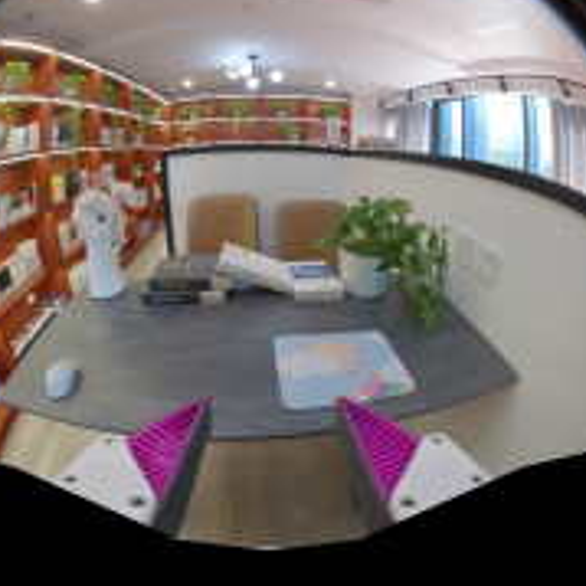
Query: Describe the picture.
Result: A two-jawed gripper faces a desk holding a mouse, a mouse pad, books, a vase and a potted plant, with bookshelves behind.
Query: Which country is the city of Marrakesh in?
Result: Morocco
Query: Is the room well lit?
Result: Yes, it is brightly lit by ceiling lights and a window.
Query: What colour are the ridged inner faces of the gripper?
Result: Bright magenta
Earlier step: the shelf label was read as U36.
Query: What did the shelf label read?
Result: U36
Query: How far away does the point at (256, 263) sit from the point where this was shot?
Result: 80.4 cm
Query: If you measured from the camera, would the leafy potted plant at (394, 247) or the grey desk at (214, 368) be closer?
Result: the grey desk
